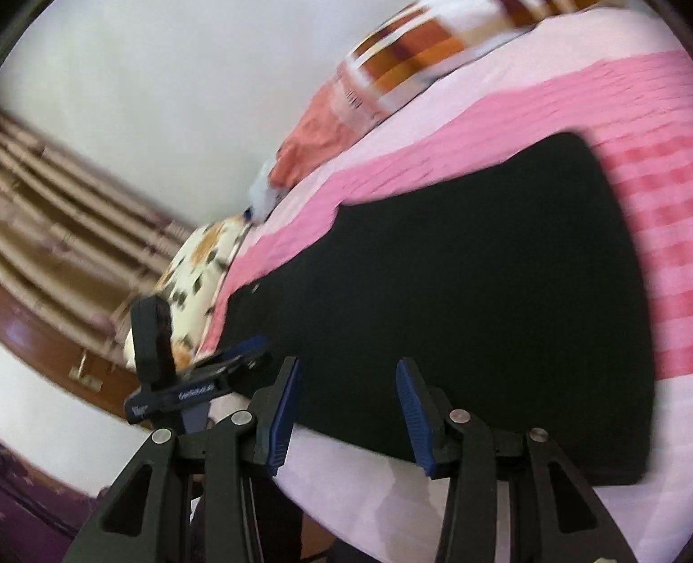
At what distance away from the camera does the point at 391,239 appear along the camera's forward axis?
0.233 m

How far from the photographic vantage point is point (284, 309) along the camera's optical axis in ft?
1.085

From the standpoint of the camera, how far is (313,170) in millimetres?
595

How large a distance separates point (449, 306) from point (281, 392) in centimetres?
11.1

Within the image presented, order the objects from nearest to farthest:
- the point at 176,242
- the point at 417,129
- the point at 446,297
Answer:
the point at 446,297
the point at 417,129
the point at 176,242

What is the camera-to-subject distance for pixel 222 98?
0.588 metres

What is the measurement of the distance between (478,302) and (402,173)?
8.17 inches

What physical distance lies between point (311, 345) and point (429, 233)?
14.6 centimetres

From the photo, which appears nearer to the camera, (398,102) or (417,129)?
(417,129)

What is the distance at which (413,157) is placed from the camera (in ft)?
0.966

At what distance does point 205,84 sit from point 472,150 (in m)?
0.721

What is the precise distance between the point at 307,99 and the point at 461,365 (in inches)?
27.07

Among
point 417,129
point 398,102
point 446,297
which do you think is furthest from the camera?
point 398,102

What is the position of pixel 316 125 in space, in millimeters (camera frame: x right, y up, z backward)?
(-63, 324, -513)

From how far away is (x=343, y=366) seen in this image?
0.211 meters

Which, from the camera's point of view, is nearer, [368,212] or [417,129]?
[368,212]

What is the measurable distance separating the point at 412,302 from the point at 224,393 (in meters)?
0.159

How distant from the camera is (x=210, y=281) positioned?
2.446ft

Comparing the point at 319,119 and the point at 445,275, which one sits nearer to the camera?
the point at 445,275

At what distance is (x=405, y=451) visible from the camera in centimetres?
14.1

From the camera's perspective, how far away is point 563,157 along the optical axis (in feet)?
0.411

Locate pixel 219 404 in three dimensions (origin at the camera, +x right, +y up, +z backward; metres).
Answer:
(-0.198, -0.189, -0.371)

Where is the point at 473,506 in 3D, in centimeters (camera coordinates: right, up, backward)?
(2.9, -5.0, -4.2)
